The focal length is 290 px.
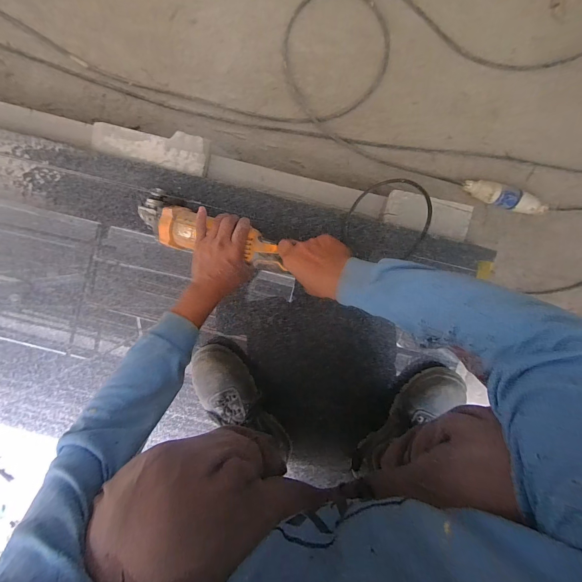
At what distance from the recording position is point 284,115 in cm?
72.3

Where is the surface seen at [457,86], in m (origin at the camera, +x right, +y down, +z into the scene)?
(0.394, -0.484, 0.688)

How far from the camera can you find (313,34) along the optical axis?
2.264 feet

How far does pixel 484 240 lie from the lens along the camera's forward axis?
75.4 cm

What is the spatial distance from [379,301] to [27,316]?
0.765 meters

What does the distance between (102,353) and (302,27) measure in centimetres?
88.5

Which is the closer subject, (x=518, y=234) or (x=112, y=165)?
(x=112, y=165)

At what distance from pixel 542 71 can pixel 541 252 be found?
424 mm

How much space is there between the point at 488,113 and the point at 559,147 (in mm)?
193

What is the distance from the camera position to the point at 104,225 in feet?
1.971

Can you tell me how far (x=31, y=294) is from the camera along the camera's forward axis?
64.1cm

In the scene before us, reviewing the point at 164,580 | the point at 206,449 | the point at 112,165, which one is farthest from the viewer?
the point at 112,165

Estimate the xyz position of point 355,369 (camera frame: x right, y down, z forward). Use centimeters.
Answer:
(14.1, 17.0, 63.1)

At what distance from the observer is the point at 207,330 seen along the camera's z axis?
1.987 ft

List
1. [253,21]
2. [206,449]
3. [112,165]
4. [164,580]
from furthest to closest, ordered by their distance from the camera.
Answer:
[253,21]
[112,165]
[206,449]
[164,580]

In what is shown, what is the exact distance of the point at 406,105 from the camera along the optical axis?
2.317 feet

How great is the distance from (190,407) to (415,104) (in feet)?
2.924

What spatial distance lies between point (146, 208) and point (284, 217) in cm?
25.4

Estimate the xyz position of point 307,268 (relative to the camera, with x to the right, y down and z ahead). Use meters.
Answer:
(0.024, -0.032, 0.414)

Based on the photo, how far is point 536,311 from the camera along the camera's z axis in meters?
0.260

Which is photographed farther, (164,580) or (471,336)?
(471,336)

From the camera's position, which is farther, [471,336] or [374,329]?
[374,329]

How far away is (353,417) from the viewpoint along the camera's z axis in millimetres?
643
